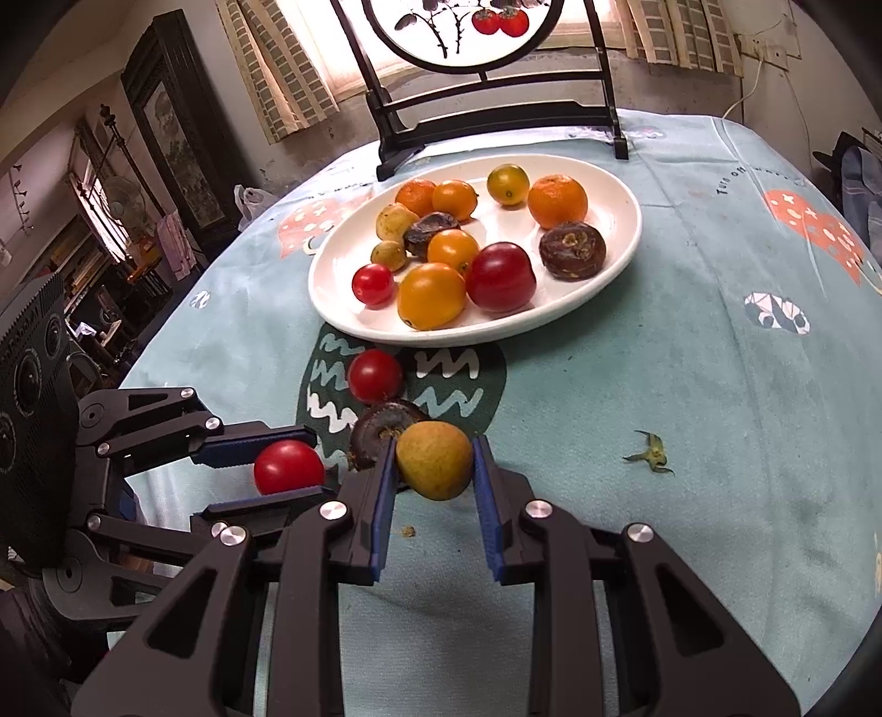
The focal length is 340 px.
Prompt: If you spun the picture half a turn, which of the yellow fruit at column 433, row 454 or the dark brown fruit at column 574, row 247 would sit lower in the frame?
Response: the dark brown fruit

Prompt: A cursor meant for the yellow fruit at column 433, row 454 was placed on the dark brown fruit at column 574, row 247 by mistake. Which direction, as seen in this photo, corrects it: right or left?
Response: left

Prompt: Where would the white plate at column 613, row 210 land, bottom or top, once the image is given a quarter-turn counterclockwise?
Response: top

